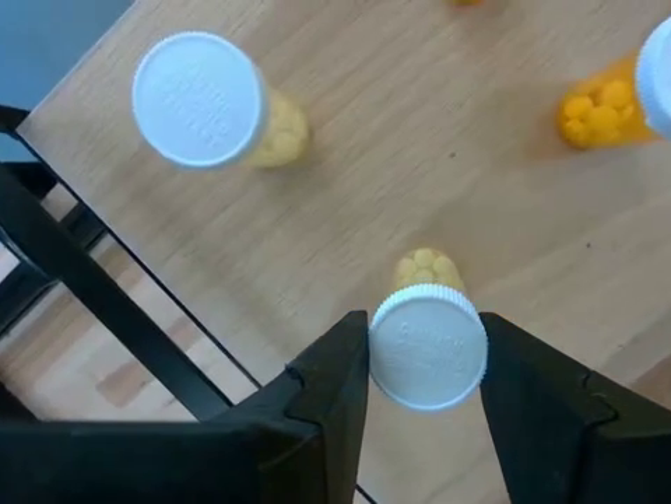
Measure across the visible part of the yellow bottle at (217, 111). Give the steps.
True span ≈ 2.5 cm
Opposite edges: (170, 159), (259, 70)
Span in pixels = √((259 − 170)² + (159 − 70)²) = 126 px
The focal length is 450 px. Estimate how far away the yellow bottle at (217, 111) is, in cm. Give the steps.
Distance from the camera = focal length × true span ÷ span in pixels = 450 × 2.5 ÷ 126 = 8.9 cm
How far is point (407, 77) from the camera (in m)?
0.14
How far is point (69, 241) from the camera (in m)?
0.12
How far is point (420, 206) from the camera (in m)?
0.15
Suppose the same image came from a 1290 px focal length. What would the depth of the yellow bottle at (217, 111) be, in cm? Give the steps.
Distance from the camera = focal length × true span ÷ span in pixels = 1290 × 2.5 ÷ 126 = 25.6 cm
